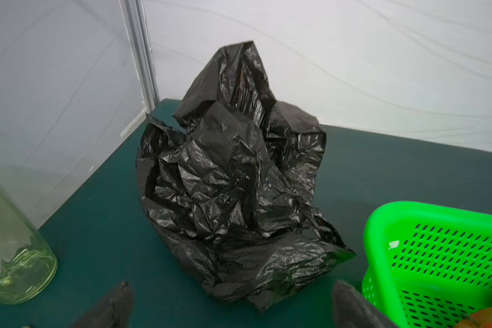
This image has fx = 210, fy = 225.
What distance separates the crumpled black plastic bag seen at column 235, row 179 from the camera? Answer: 24.7 centimetres
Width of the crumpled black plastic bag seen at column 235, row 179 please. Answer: 22.2 centimetres
